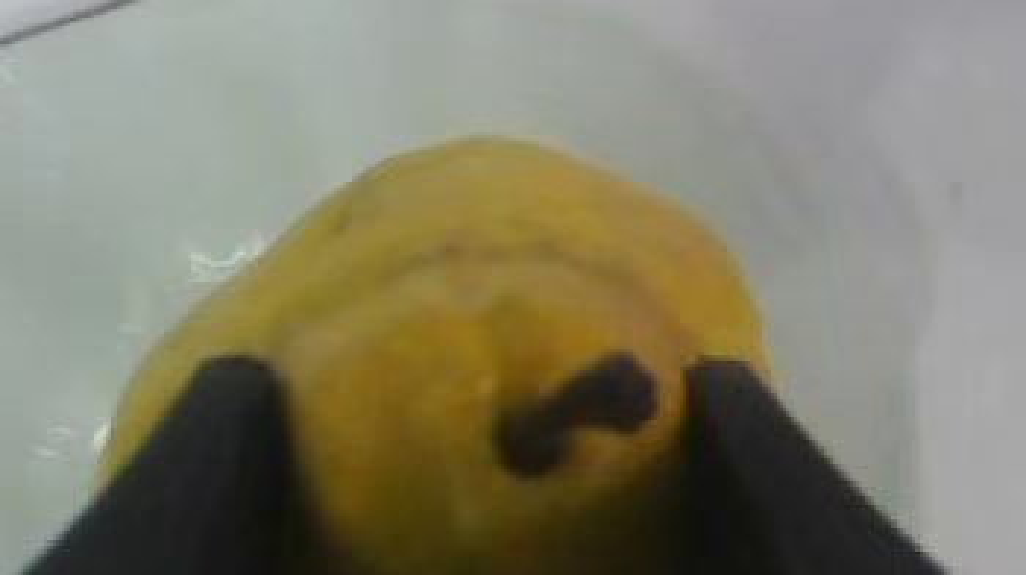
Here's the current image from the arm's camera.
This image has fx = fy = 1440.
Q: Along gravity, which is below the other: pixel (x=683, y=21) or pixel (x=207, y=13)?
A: pixel (x=683, y=21)
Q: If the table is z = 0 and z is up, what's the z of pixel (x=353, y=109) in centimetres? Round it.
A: 3 cm
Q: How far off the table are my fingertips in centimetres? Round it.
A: 20 cm
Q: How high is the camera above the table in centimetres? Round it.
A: 32 cm
